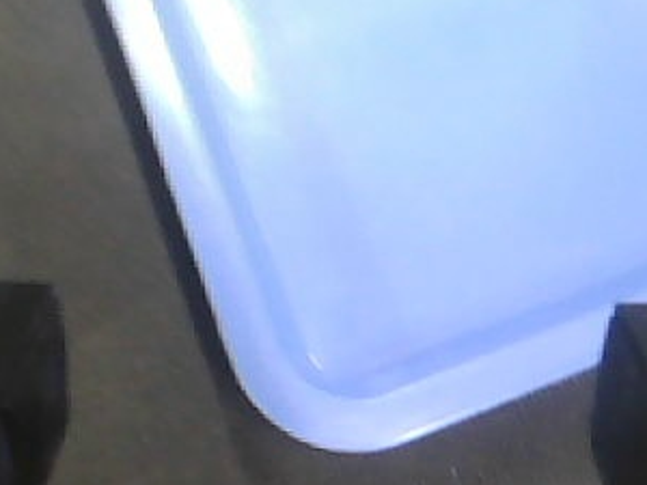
Need depth of the spot at column 184, row 363 from the camera.
32.1cm

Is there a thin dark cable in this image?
No

Which is closer to the camera if you compare the spot at column 320, row 106 and the spot at column 645, row 317?
The spot at column 645, row 317

Work out how far the tray at pixel column 514, row 54 is from the camera's viewpoint. Answer "can't see it" if you can't see it.
37.0cm

